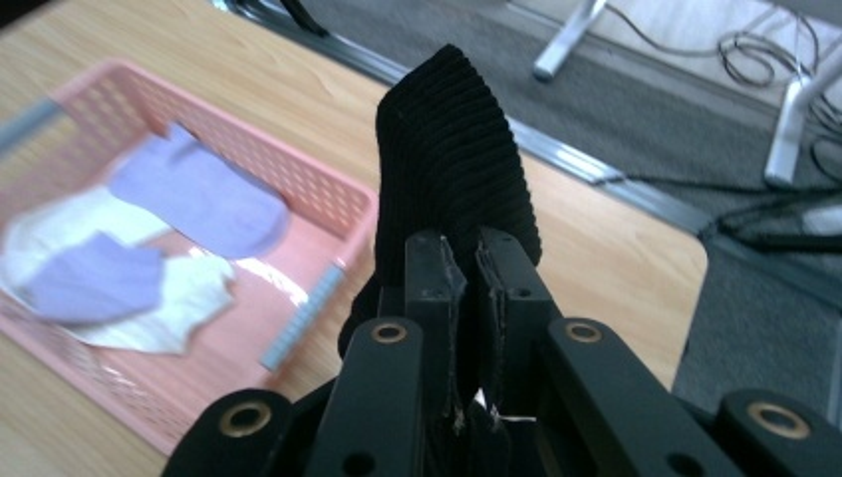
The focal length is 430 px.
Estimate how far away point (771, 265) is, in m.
1.113
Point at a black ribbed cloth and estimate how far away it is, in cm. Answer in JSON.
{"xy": [453, 189], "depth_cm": 9.7}
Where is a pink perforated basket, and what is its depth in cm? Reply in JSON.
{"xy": [116, 106], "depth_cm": 40.0}
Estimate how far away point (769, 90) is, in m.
1.394
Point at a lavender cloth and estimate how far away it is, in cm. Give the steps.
Position in the image: (173, 179)
Edges: (179, 232), (227, 161)
Size in pixels = √((227 - 179)² + (232 - 161)²) = 86 px
Real size ≈ 7.9 cm
Depth = focal length · real size / size in pixels = 430 · 7.9 / 86 = 39.5 cm
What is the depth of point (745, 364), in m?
0.991
